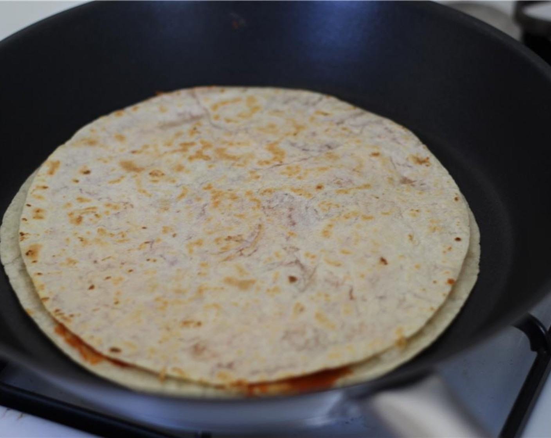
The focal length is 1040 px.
measured distance point x=284, y=162 to the flour tortilla at x=244, y=236: 6 cm
farther from viewpoint the flour tortilla at x=244, y=236 vs point x=252, y=79: point x=252, y=79
estimated depth of point x=284, y=162: 51 cm
